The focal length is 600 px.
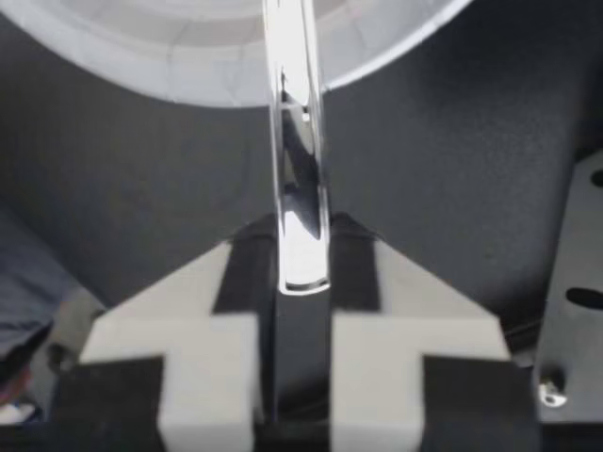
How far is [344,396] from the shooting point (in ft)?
0.206

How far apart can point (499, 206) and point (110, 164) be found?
0.162 meters

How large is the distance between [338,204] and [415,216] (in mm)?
29

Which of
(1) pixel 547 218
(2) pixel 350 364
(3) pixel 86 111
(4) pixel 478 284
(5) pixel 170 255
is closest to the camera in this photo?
(2) pixel 350 364

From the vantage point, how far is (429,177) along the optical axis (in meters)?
0.200

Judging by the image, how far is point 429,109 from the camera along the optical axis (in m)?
0.186

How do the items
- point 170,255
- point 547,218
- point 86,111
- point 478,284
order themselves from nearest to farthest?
point 547,218
point 478,284
point 86,111
point 170,255

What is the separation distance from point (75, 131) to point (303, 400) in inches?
6.64

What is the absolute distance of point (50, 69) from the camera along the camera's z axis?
24.2 centimetres

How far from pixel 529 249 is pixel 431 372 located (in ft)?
0.498

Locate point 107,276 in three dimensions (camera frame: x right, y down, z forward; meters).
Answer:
(-0.100, 0.022, 0.315)

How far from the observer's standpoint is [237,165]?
0.228 meters

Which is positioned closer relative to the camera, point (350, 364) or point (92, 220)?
point (350, 364)

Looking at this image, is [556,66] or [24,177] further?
[24,177]

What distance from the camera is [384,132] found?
197 mm

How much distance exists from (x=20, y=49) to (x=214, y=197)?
99 millimetres

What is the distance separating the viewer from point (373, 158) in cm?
20.4

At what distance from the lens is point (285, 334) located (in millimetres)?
279

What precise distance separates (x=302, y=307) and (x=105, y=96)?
0.120 metres

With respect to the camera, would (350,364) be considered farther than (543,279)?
No

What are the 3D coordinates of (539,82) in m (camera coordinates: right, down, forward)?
(0.068, -0.043, 0.168)

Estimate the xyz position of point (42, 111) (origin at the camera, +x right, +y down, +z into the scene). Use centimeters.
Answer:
(-11.0, -5.3, 25.9)

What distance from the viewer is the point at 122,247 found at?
29.3 centimetres
